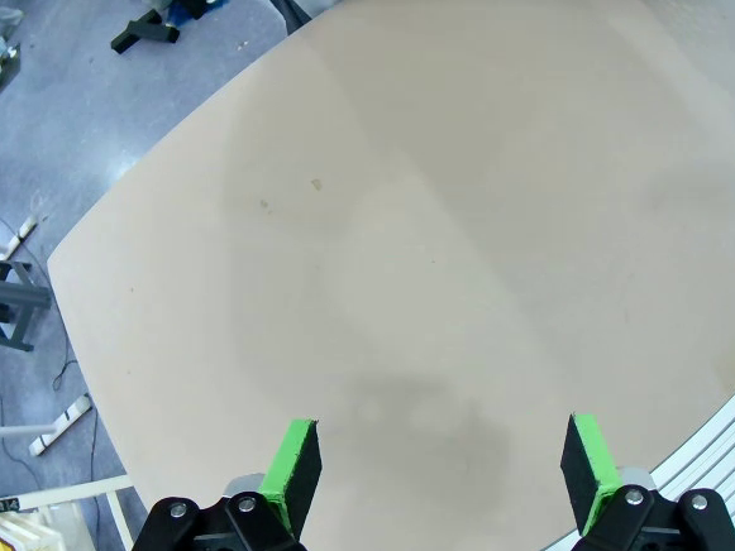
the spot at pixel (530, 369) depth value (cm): 36.7
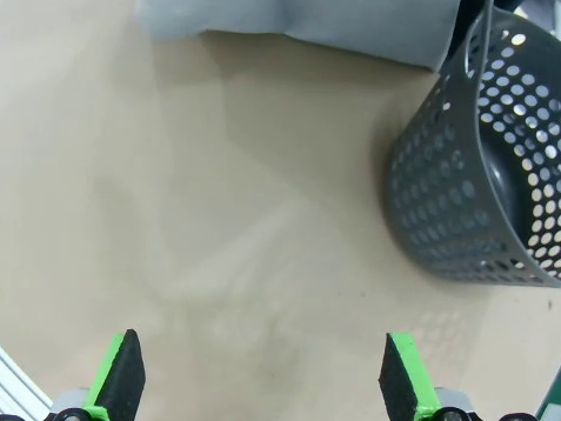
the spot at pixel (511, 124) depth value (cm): 44.8
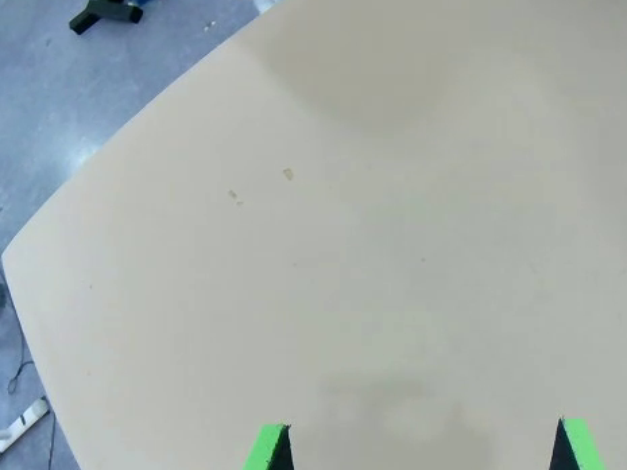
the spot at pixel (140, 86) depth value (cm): 172.6
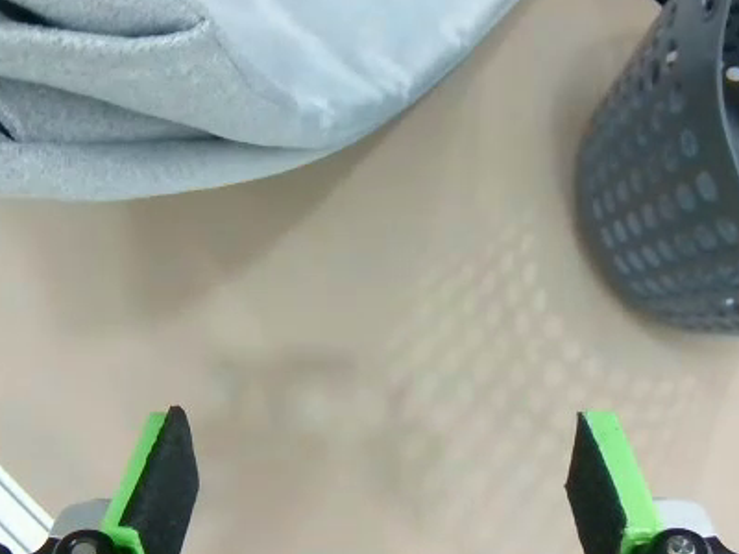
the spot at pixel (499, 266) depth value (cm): 44.0
